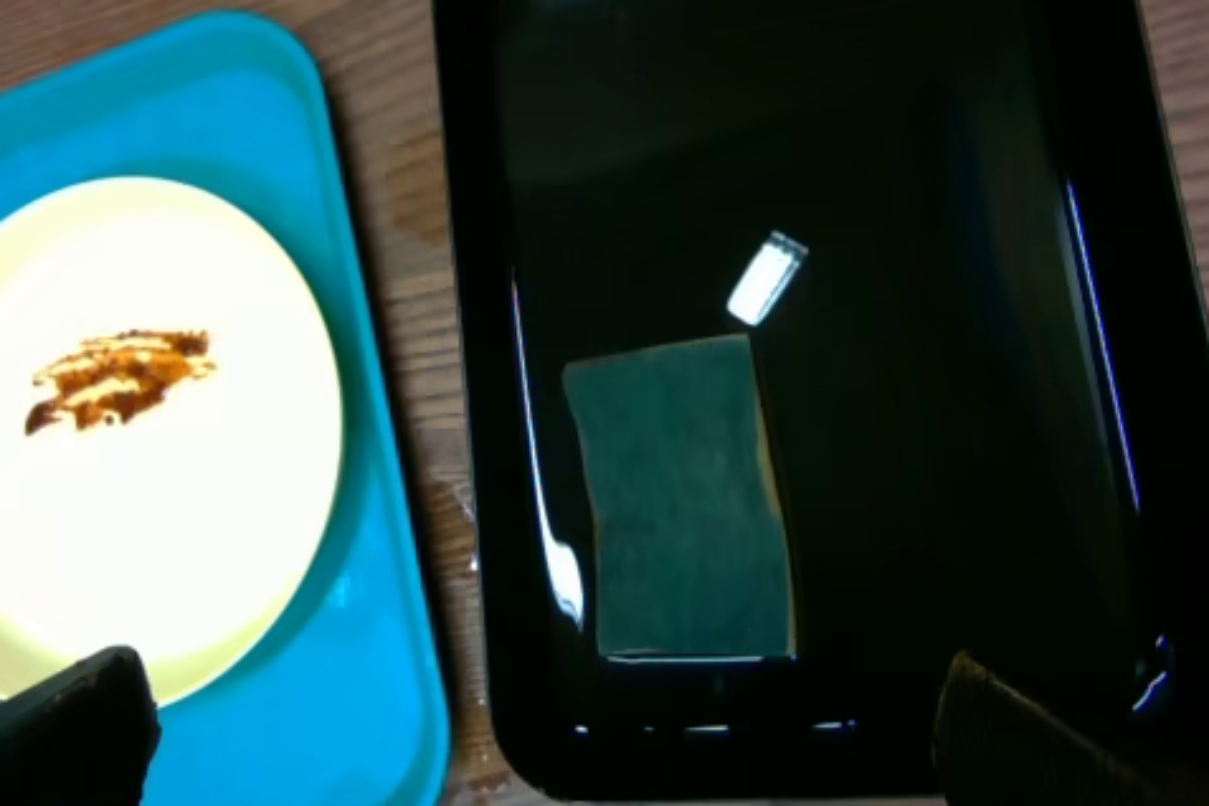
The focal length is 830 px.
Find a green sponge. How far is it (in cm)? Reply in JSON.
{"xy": [695, 601], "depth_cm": 24.7}
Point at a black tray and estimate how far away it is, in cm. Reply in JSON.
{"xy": [594, 272], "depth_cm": 26.9}
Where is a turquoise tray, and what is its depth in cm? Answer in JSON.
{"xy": [307, 748], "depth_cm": 27.4}
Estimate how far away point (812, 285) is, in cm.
25.2
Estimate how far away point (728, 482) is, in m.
0.25
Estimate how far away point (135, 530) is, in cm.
29.7
